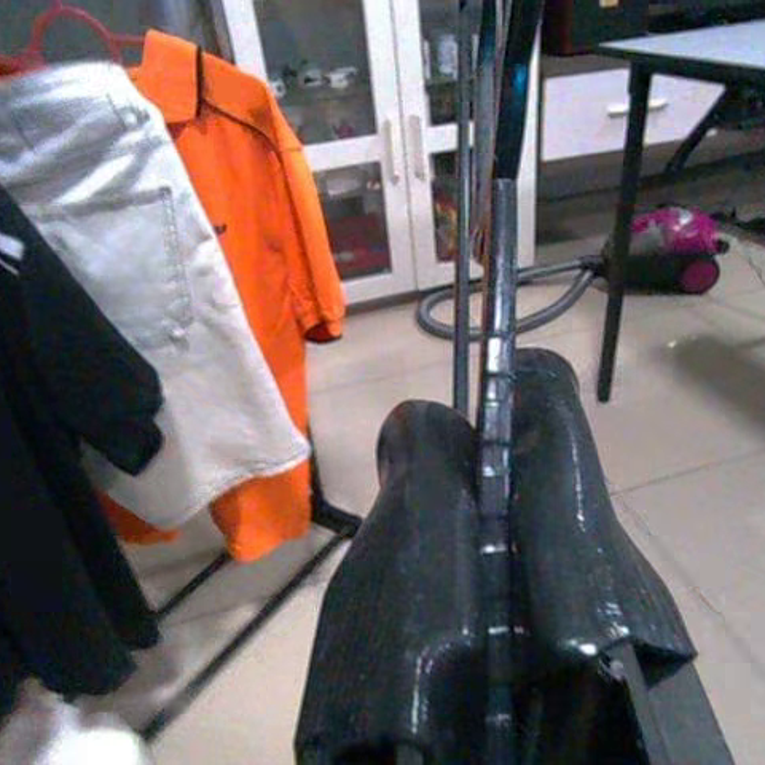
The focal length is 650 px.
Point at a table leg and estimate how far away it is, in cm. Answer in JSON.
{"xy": [639, 75], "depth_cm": 98.4}
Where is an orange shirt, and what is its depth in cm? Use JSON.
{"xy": [239, 150], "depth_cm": 63.6}
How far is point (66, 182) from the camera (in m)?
0.51
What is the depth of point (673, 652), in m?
0.06
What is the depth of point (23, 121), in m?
0.48
